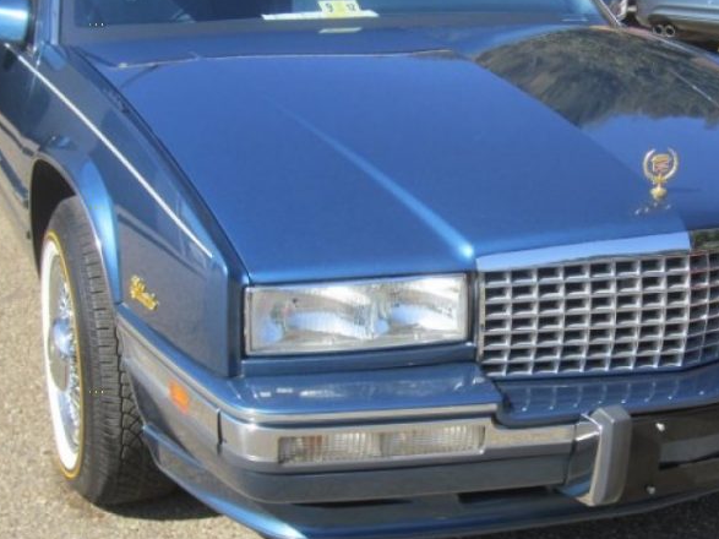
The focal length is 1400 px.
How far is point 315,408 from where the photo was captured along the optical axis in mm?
2748

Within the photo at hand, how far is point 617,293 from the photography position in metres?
2.96

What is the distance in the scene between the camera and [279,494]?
2819mm

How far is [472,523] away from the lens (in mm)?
2958

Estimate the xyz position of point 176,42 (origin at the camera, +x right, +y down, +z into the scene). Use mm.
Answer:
(-523, -652, 4039)

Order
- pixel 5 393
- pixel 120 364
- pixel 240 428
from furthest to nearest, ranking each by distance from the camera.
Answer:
pixel 5 393 → pixel 120 364 → pixel 240 428

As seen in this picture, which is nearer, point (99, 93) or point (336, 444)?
point (336, 444)

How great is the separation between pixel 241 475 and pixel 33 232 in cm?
164

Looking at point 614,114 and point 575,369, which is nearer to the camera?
point 575,369

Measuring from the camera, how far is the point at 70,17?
4.14 m

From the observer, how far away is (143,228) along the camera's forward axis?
10.3 feet

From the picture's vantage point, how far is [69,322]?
3.70m

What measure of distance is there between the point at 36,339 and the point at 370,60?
1762mm

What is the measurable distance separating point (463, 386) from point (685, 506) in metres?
1.17

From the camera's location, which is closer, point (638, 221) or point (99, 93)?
point (638, 221)

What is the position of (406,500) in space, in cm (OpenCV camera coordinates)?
(10, 48, 293)

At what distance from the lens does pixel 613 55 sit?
13.4 feet

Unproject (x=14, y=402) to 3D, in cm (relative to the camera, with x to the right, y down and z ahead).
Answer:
(-106, 41, 439)

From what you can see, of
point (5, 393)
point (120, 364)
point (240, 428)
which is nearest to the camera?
point (240, 428)

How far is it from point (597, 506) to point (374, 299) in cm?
65

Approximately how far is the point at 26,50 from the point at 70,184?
86cm

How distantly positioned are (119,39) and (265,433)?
1.72 meters

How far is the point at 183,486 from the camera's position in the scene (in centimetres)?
311
